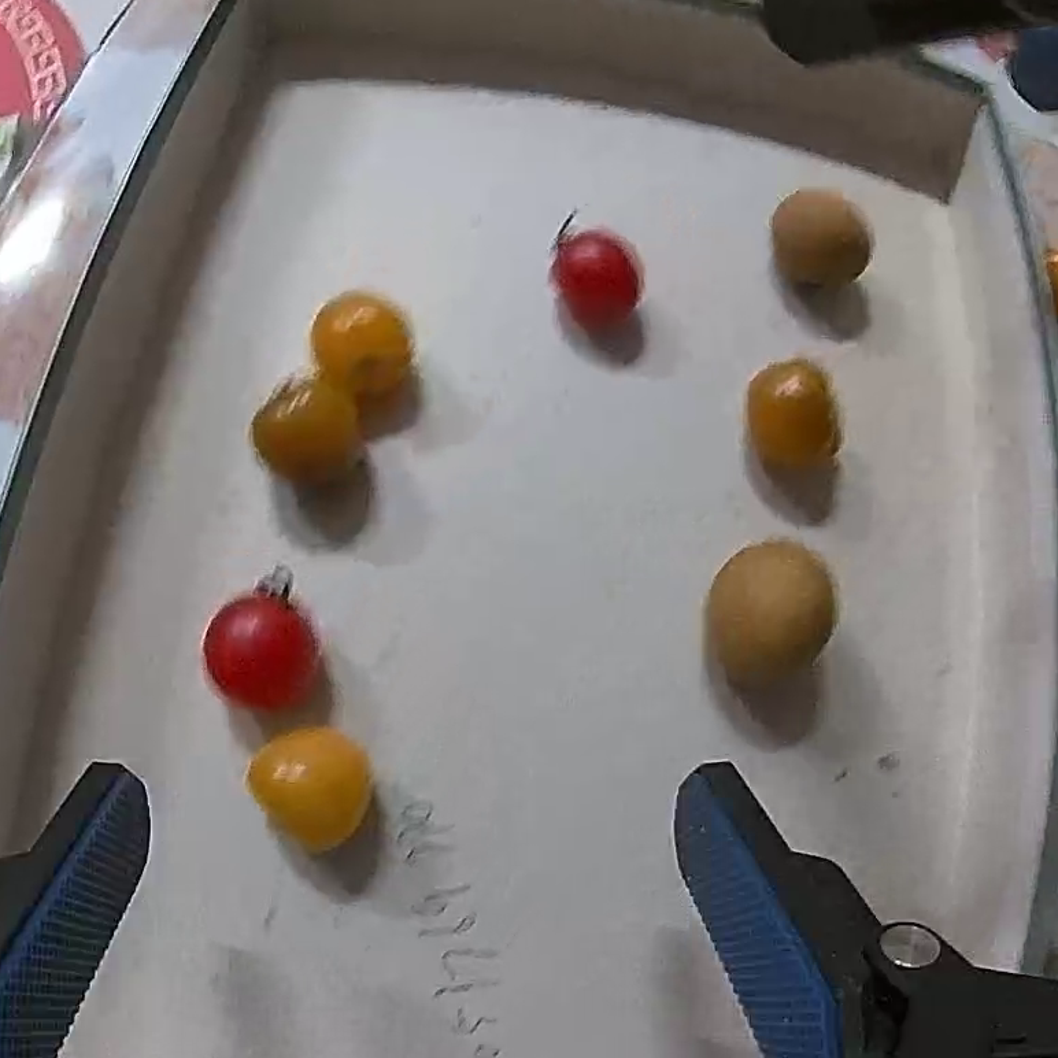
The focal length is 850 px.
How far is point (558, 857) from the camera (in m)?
0.153
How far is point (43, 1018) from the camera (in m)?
0.075
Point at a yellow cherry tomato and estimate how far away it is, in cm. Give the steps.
Position in the image: (309, 779)
Opposite edges: (270, 740), (358, 828)
Size in pixels = √((358 - 270)² + (828 - 740)²) = 124 px
Actual size ≈ 2.2 cm
Distance = focal length × actual size / size in pixels = 850 × 2.2 / 124 = 15.1 cm
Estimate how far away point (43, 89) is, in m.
0.461
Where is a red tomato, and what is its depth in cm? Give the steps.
Position in the image: (263, 650)
Opposite edges: (232, 599), (289, 707)
Size in pixels = √((289 - 232)² + (707 - 599)²) = 122 px
Actual size ≈ 2.2 cm
Distance = focal length × actual size / size in pixels = 850 × 2.2 / 122 = 15.3 cm
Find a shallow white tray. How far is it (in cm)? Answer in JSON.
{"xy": [446, 1057], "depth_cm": 14.3}
